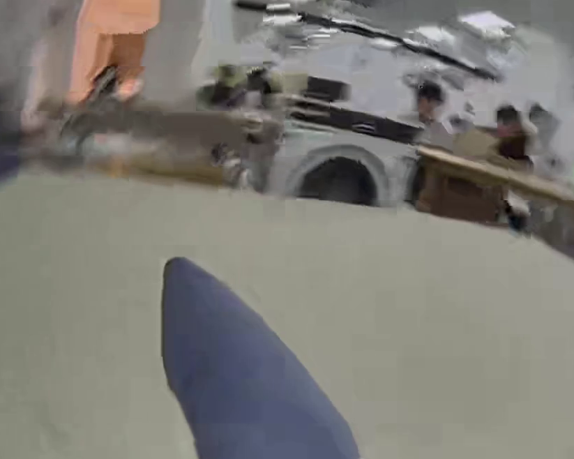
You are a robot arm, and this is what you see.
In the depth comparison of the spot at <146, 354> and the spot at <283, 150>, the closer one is the spot at <146, 354>.
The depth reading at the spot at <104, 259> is 0.55 m.
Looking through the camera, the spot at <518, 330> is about 0.55 m away.
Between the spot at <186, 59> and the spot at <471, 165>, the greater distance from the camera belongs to the spot at <186, 59>.
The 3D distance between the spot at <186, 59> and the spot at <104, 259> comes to 5.98 m.
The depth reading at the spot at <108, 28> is 5.36 m.
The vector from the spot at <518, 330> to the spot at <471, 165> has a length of 1.28 m.
